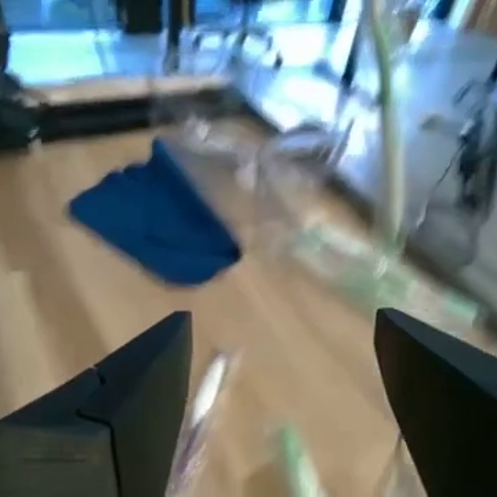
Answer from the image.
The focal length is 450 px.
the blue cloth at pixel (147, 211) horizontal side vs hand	Left.
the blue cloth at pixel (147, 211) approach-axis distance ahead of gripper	369 millimeters.
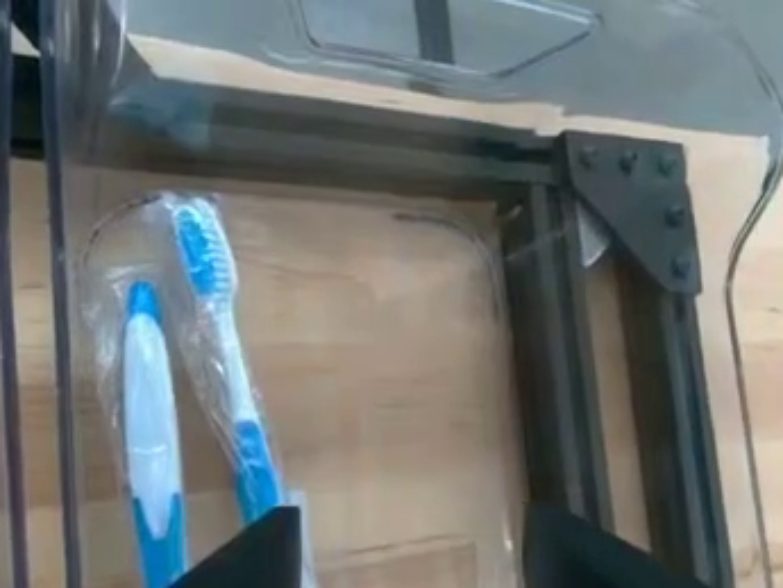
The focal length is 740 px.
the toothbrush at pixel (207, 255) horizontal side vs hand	Left.
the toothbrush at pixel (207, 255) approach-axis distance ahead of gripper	114 millimeters.
